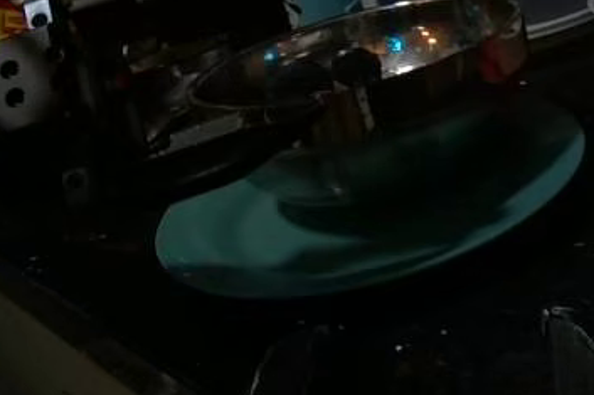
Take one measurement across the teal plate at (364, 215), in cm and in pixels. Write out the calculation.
True size: about 18.5 cm
Edge pixels: (172, 274), (582, 150)
Size in pixels = sqrt((582 - 172)^2 + (274 - 150)^2) = 428 px
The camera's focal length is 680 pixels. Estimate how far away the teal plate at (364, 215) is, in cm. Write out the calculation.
Distance from the camera = focal length * true size / size in pixels = 680 * 18.5 / 428 = 29.4 cm
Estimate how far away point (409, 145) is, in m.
0.283
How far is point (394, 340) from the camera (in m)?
0.232
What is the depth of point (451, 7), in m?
0.365
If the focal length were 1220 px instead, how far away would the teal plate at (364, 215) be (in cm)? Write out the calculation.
Distance from the camera = focal length * true size / size in pixels = 1220 * 18.5 / 428 = 52.7 cm
